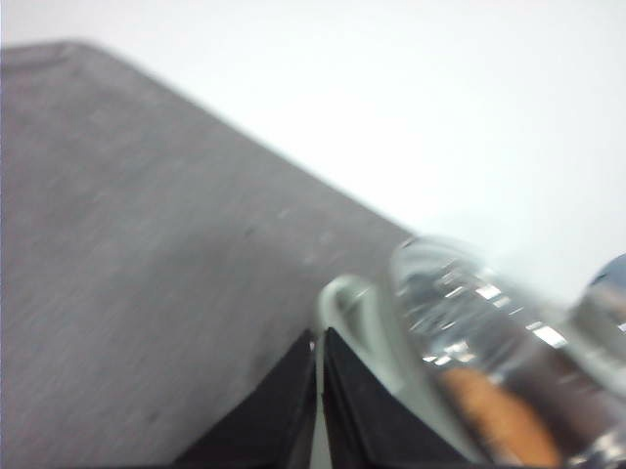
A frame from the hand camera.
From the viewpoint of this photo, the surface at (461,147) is 0.734 meters away.
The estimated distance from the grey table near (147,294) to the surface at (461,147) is 0.566 meters.
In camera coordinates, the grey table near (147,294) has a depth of 0.339 meters.
